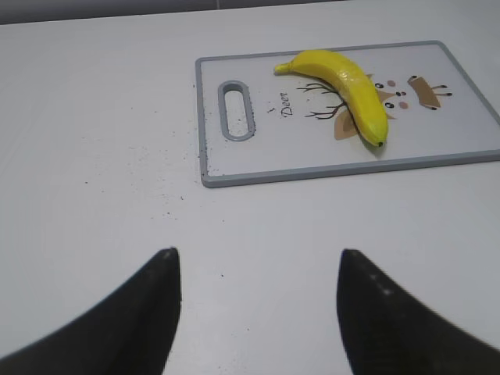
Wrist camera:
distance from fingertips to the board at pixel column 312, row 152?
32.1 cm.
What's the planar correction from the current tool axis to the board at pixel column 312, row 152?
6.4 cm right / 5.3 cm down.
